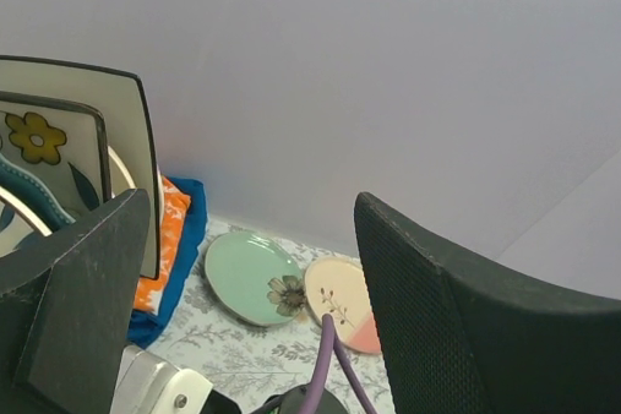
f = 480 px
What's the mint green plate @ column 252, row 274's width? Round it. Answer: 19 centimetres or so.
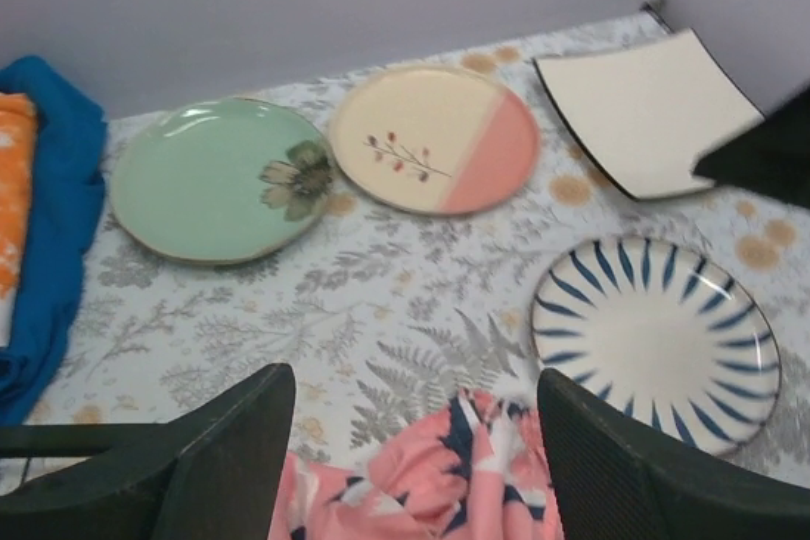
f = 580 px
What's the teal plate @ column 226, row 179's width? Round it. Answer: 19 centimetres or so.
